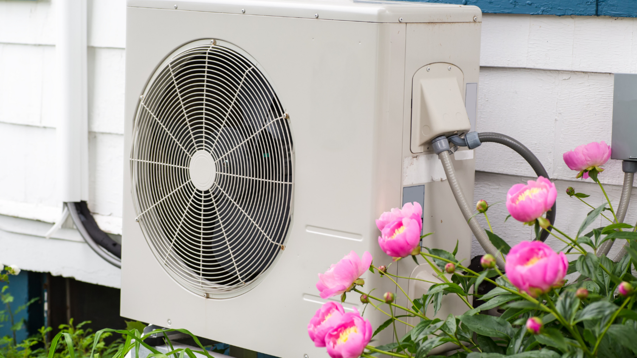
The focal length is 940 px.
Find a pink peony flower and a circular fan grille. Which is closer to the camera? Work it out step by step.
Pink peony flower: at (535, 267), depth ≈ 133.0 cm
Circular fan grille: at (212, 170), depth ≈ 183.9 cm
Depths: 133.0 < 183.9
Closer to the camera: pink peony flower
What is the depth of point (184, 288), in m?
1.944
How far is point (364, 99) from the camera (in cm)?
167.2
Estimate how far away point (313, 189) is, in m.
1.749
